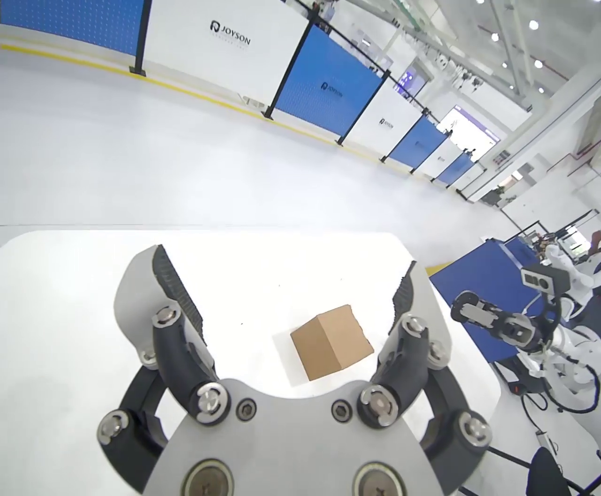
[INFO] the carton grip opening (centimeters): 10.9
